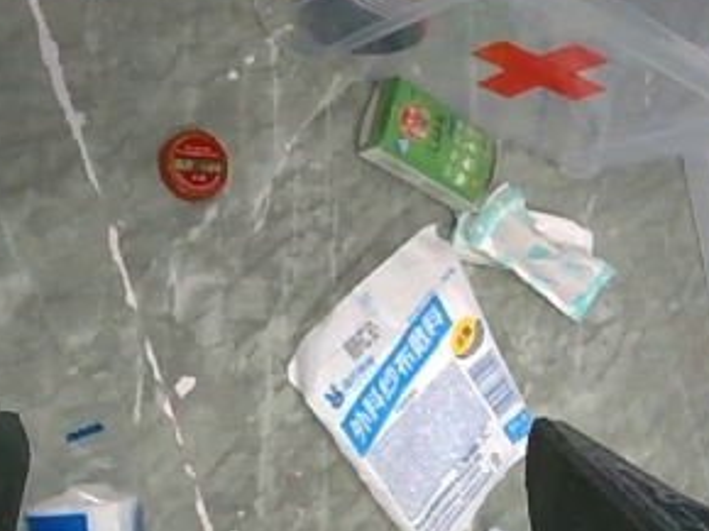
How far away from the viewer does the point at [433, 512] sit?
0.391 m
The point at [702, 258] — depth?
0.542 m
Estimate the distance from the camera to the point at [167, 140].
0.355 m
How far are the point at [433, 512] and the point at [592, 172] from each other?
0.187 m
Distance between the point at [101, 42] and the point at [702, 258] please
0.354 m
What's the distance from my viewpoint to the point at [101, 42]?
0.345 m
